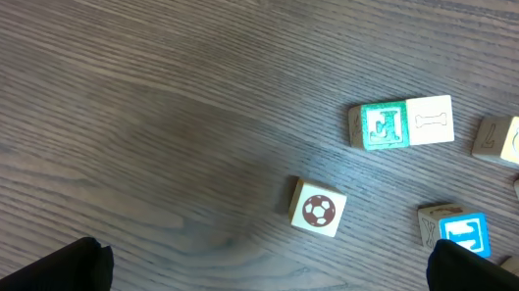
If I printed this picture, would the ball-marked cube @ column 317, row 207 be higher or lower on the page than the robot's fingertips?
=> Higher
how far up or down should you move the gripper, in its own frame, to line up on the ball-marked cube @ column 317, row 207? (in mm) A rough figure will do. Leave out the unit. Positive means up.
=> -57
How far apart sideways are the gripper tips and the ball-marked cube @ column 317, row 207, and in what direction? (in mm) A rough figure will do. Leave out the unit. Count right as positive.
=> +40
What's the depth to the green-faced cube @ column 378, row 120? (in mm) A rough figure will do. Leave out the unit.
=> 208
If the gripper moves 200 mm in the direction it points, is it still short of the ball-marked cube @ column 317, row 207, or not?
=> No
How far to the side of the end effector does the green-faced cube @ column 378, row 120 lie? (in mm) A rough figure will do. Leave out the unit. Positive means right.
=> +79
